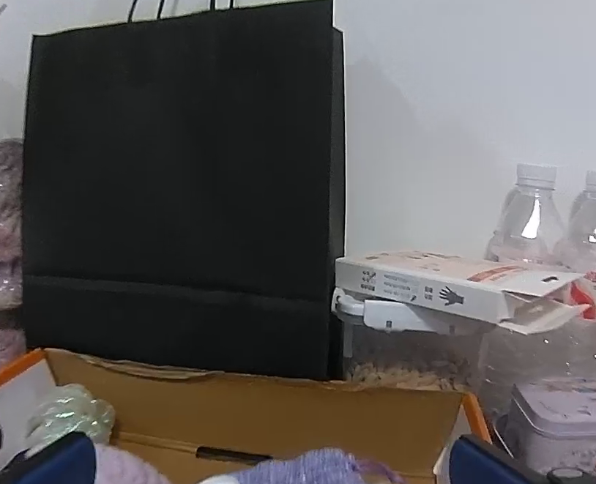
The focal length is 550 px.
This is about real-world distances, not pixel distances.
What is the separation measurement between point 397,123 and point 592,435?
0.944 feet

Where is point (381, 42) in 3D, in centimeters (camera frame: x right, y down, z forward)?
(7.1, -17.1, 43.9)

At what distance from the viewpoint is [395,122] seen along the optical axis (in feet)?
1.469

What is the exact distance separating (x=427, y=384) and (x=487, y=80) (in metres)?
0.255

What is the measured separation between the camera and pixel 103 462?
0.230 meters

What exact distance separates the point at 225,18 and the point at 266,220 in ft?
0.467

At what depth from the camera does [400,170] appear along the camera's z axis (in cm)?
45.3

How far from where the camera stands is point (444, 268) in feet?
1.170

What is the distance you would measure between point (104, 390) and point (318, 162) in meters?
0.233

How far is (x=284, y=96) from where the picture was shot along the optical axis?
0.342m

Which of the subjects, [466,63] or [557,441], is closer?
[557,441]

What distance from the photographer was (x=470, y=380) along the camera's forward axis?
14.25 inches

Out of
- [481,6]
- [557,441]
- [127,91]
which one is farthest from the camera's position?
[481,6]

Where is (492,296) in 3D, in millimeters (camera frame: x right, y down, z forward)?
(114, 30, 304)

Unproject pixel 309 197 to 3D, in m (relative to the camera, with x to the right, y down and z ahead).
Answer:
(0.007, -0.028, 0.347)

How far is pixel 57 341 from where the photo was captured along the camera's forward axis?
1.325 feet

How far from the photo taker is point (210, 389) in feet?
1.217

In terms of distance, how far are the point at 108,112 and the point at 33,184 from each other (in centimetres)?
8.8

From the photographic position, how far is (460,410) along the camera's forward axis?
13.27 inches

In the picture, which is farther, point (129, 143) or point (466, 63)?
point (466, 63)

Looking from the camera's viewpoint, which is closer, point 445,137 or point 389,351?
point 389,351

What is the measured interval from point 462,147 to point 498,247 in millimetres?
88

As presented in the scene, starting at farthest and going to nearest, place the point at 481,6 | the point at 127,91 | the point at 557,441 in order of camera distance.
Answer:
the point at 481,6
the point at 127,91
the point at 557,441
